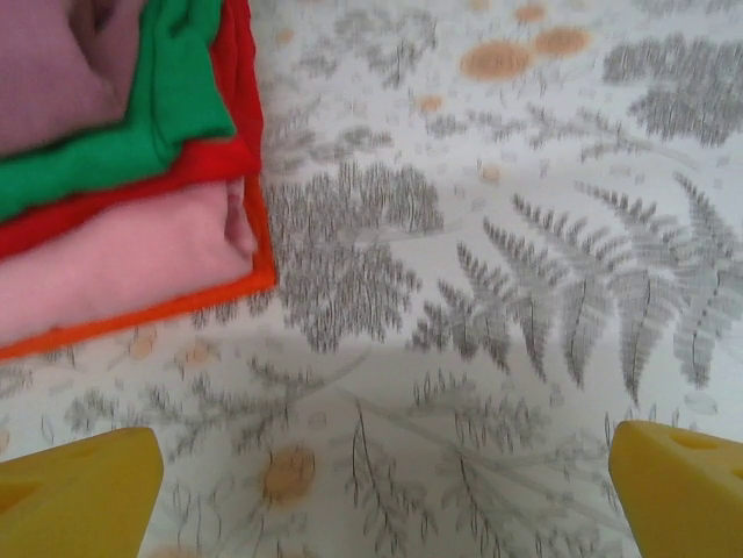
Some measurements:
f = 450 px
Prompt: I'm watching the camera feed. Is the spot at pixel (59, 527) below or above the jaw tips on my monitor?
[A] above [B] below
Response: B

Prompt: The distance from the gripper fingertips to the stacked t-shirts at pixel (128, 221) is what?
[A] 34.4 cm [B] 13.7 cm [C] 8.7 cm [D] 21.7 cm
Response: B

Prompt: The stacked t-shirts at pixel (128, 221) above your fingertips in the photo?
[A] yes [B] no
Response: A

